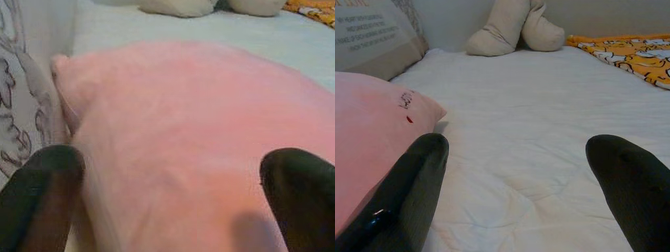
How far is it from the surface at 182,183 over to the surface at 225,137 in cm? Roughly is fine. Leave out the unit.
4
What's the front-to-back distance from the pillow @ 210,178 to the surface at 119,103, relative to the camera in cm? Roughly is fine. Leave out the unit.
8
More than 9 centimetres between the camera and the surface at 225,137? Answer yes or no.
Yes.
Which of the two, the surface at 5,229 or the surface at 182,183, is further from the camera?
surface at 182,183
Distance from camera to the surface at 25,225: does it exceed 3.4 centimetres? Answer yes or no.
Yes.
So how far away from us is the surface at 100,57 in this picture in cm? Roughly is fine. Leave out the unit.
30
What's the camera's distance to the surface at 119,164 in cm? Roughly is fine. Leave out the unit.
19
